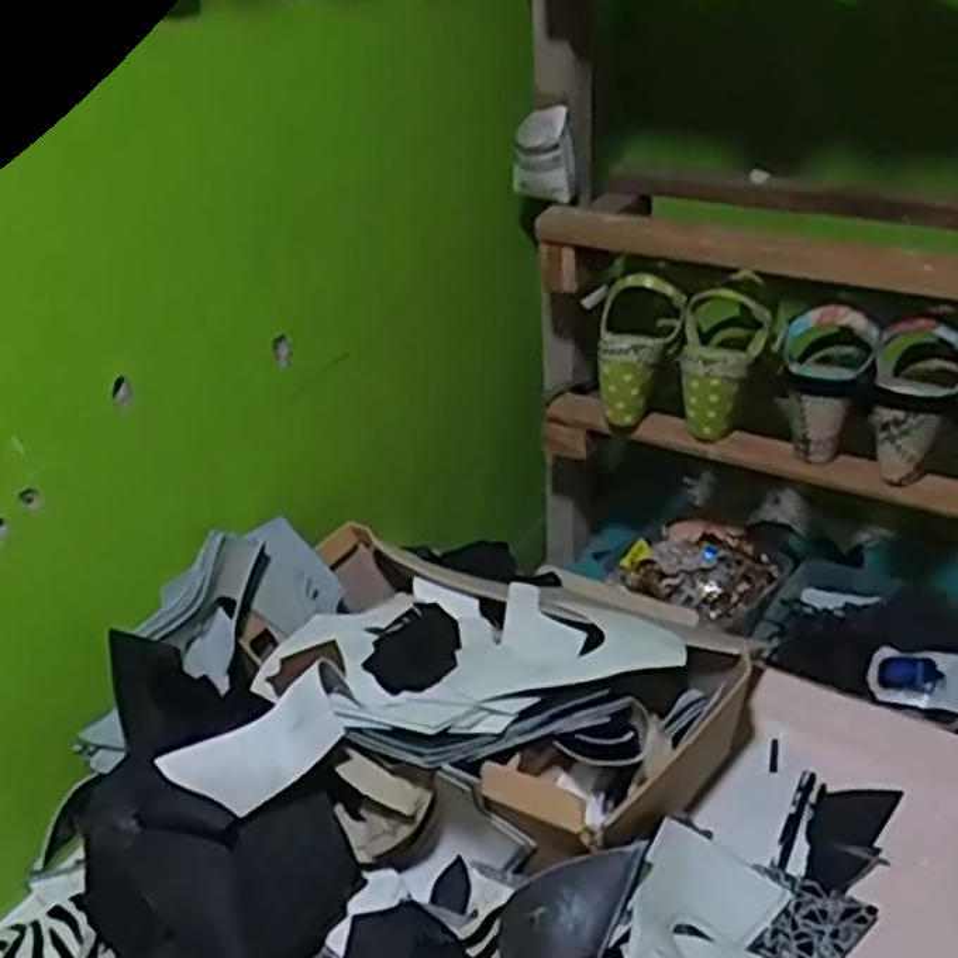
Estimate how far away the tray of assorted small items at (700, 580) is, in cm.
107.8
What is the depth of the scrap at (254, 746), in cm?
60.9
